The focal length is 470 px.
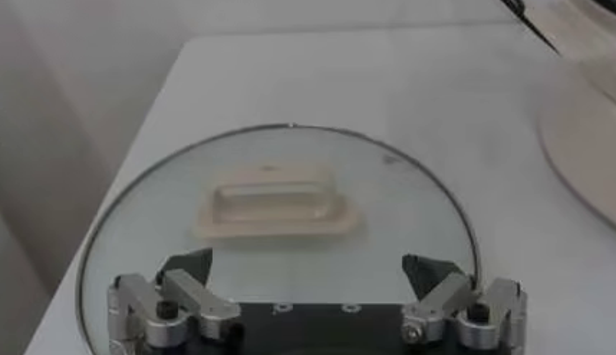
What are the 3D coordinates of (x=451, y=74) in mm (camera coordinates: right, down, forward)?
(161, -117, 533)

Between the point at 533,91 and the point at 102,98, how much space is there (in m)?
0.561

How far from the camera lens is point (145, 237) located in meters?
0.355

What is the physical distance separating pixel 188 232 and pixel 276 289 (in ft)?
0.279

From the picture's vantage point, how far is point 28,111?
2.213 ft

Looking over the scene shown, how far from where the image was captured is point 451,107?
0.485 metres

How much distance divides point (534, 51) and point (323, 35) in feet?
0.842

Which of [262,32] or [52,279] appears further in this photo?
[52,279]

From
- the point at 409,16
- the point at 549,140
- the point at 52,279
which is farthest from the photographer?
the point at 52,279

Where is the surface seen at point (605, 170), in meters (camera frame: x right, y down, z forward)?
(0.211, -0.006, 0.345)

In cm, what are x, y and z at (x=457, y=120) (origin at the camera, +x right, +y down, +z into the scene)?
(14.6, -5.7, 46.8)

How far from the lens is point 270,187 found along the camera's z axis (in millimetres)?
318

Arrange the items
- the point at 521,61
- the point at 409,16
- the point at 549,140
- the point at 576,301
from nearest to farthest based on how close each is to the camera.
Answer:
the point at 576,301 → the point at 549,140 → the point at 521,61 → the point at 409,16

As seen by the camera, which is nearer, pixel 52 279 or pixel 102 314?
pixel 102 314

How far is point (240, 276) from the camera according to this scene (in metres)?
0.329

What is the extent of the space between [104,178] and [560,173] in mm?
654

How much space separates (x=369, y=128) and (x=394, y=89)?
76mm

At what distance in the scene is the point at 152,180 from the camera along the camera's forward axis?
40.2 cm

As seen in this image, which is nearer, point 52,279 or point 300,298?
point 300,298

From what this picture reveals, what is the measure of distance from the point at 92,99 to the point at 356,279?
20.42 inches

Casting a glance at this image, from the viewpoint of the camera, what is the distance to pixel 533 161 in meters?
0.420

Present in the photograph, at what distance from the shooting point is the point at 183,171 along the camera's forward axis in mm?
408

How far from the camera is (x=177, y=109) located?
488 millimetres
